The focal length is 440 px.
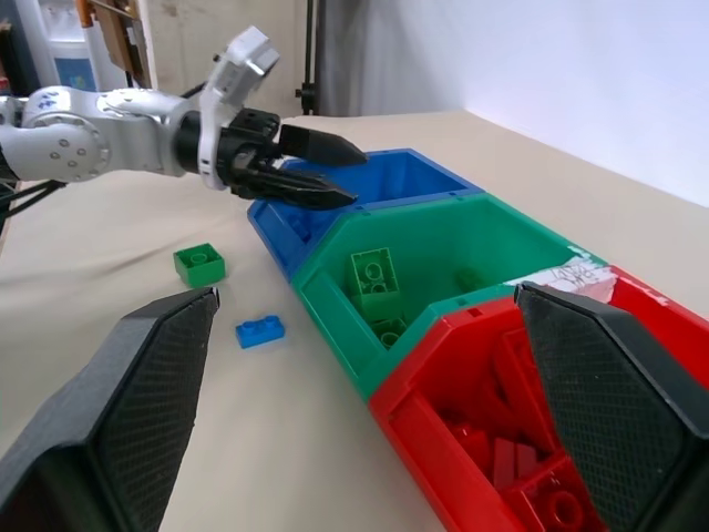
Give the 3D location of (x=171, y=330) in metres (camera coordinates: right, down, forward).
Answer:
(-0.030, 0.012, 0.075)

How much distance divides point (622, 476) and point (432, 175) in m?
0.369

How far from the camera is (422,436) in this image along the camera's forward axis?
0.207 metres

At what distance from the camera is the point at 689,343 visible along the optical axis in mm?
238

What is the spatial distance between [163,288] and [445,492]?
0.871ft

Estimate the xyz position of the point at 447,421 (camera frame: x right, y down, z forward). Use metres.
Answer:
(0.053, 0.085, 0.234)

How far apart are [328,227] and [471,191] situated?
5.16 inches

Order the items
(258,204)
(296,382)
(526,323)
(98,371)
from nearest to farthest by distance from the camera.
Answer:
(98,371), (526,323), (296,382), (258,204)

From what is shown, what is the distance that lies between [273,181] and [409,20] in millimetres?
960

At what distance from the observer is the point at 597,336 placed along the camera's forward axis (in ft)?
0.236

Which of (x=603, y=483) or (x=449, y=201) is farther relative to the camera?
(x=449, y=201)

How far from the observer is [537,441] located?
215 mm

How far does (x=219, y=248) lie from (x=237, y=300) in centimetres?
8.6

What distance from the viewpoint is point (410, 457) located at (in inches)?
8.18

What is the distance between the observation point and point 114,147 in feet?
1.024

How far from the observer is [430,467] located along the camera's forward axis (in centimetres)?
20.0

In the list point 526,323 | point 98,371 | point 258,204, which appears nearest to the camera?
point 98,371

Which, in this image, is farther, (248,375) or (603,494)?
(248,375)

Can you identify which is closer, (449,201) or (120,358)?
(120,358)

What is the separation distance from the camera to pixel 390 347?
9.38 inches

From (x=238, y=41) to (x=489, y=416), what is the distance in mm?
278

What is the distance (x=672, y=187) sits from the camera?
0.634 metres

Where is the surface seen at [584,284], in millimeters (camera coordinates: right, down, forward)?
(140, 12, 258)
